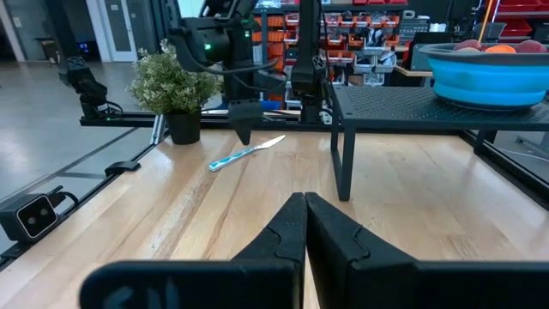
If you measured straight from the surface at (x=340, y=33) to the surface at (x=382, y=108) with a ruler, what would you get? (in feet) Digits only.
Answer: 6.5
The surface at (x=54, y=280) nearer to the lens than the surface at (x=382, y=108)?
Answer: Yes
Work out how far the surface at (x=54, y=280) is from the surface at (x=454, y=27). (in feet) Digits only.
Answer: 16.0
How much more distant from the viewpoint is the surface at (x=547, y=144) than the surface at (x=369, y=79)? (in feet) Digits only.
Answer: 1.1
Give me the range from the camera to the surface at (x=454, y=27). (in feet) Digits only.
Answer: 12.6
